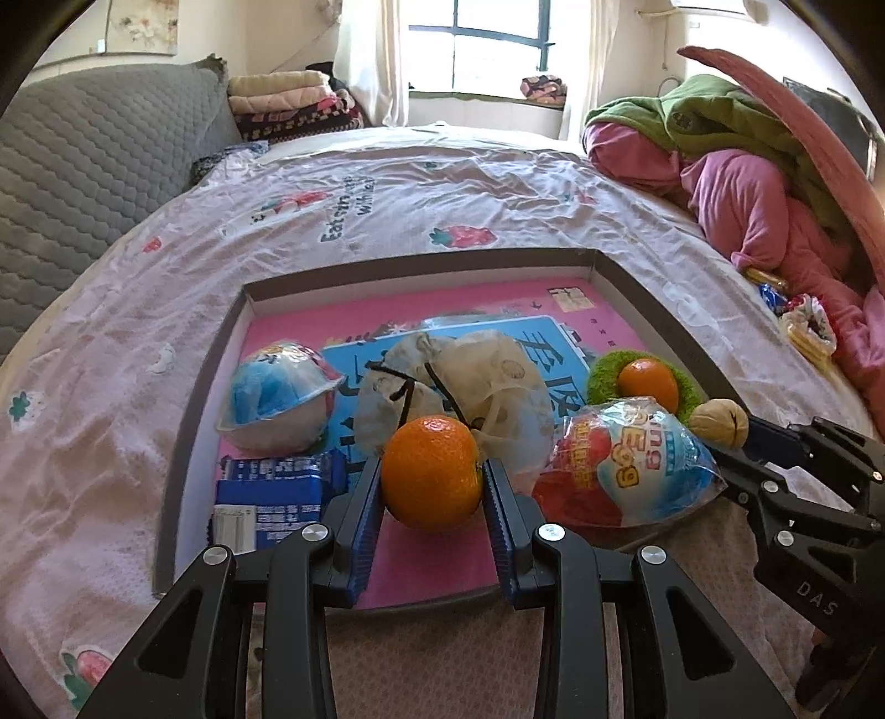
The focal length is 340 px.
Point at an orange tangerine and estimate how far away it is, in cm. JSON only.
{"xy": [432, 470], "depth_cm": 9.9}
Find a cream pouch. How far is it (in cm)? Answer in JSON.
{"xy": [470, 381], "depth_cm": 13.4}
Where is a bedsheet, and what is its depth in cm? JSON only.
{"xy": [386, 187], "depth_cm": 45.3}
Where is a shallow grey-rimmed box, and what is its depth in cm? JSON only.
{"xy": [649, 302], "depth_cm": 21.7}
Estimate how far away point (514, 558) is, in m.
0.072
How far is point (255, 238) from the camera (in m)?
0.340
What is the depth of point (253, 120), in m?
1.119
